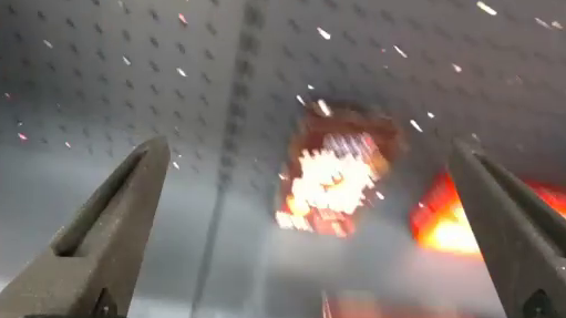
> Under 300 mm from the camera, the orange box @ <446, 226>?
no
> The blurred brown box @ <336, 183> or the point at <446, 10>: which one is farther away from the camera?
the blurred brown box @ <336, 183>
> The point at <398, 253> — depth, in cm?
42.8 cm
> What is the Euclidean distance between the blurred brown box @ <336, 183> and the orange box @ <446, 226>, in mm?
141 mm
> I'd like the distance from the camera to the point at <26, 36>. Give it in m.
0.335 m
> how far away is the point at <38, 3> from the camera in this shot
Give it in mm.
315 mm
